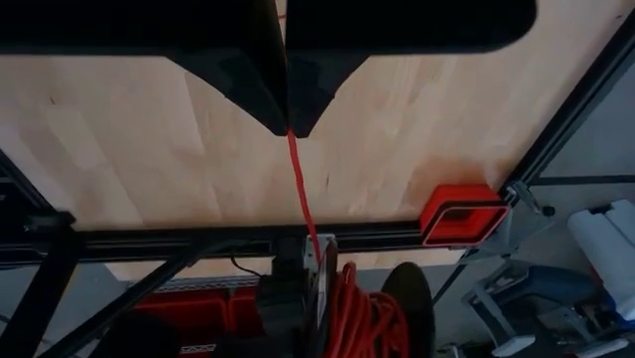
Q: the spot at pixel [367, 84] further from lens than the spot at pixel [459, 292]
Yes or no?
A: No
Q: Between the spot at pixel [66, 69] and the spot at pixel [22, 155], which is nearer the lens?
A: The spot at pixel [66, 69]
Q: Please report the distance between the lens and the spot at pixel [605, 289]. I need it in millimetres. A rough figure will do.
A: ~1912 millimeters
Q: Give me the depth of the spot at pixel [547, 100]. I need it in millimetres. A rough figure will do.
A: ~412 millimeters
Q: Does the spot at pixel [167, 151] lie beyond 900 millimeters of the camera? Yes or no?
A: No
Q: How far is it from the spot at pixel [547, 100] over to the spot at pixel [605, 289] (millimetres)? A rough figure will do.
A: ~2217 millimeters
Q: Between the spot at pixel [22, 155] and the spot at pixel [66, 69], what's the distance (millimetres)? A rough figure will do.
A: ~162 millimeters
